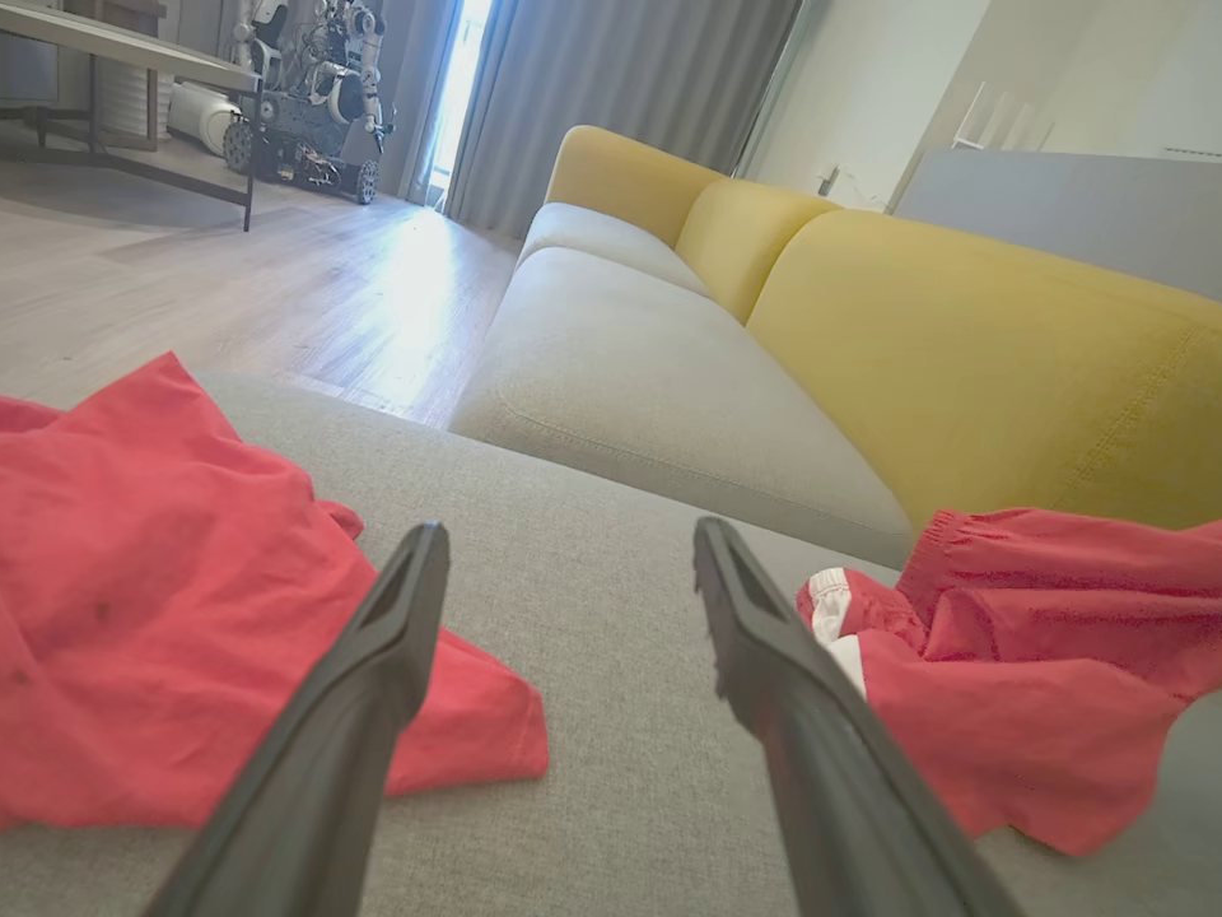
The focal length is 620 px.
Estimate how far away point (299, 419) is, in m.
0.427
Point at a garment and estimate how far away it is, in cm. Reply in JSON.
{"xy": [1060, 622], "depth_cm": 32.5}
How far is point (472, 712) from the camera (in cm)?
22.8
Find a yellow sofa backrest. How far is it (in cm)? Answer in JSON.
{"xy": [1032, 380], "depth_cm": 69.6}
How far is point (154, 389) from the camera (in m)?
0.282
